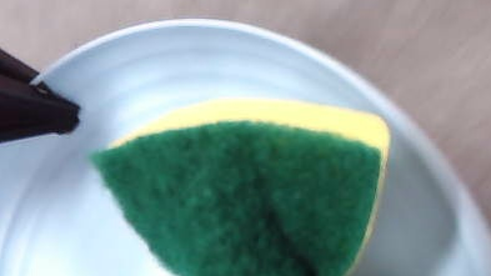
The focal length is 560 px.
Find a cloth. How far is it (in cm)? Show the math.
Position in the image: (247, 212)
Edge pixels: (119, 202), (364, 245)
Apparent size = √((364 - 119)² + (245 - 202)²) = 249 px
True size ≈ 5.5 cm
Distance from the camera = focal length × true size / apparent size = 560 × 5.5 / 249 = 12.4 cm
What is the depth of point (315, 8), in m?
0.40
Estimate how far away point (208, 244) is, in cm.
11.2
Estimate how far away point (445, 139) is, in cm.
34.0
